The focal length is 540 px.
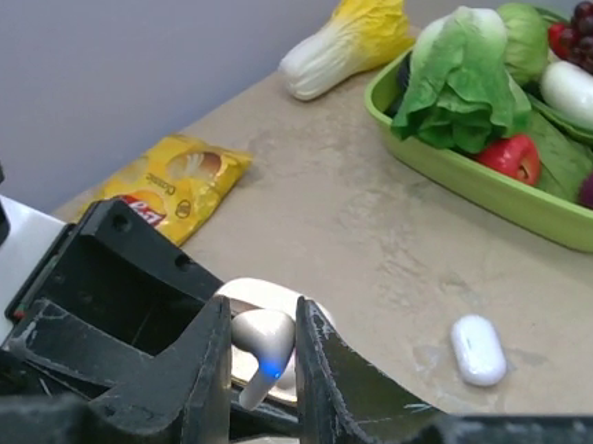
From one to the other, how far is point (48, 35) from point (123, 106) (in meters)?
0.141

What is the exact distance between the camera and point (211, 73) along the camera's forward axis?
0.839 meters

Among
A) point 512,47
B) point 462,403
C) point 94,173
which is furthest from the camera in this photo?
point 94,173

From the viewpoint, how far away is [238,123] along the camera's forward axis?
2.621ft

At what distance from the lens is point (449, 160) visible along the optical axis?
57.7cm

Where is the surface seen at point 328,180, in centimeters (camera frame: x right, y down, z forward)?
(3.9, -5.1, 68.7)

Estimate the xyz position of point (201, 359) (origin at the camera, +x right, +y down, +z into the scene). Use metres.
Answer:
(-0.017, 0.025, 0.096)

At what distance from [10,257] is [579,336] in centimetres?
47.7

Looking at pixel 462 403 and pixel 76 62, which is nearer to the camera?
pixel 462 403

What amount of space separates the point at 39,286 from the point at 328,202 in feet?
1.563

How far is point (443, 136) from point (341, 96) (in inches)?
10.57

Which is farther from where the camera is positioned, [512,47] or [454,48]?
[512,47]

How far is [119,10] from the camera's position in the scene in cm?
69.9

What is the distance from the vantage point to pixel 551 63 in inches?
25.33

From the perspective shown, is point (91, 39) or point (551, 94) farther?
point (91, 39)

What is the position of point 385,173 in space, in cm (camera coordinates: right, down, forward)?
(10.9, -5.9, 67.7)

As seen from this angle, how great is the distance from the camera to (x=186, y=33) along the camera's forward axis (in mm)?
777

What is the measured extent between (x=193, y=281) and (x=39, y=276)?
6.3 centimetres

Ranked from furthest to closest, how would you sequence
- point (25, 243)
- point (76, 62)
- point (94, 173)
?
point (94, 173)
point (76, 62)
point (25, 243)

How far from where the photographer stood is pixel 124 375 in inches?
8.03

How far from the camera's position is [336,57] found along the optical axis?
770 mm

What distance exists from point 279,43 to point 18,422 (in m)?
0.920

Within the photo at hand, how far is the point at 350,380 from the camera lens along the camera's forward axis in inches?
3.41
